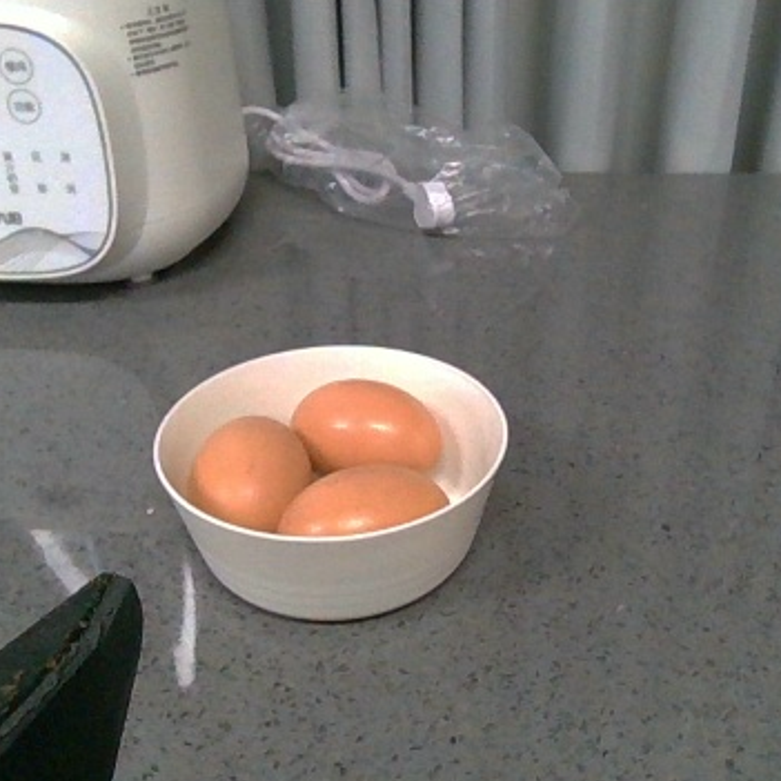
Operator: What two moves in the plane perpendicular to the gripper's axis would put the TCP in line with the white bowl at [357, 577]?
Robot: Left 2.4 cm, down 10.8 cm.
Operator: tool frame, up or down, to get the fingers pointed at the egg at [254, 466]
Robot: Down.
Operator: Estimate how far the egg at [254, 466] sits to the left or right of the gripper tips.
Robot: Left 6.0 cm.
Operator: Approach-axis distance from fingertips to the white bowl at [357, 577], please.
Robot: About 12.7 cm.
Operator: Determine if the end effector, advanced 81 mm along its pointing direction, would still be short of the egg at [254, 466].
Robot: Yes.
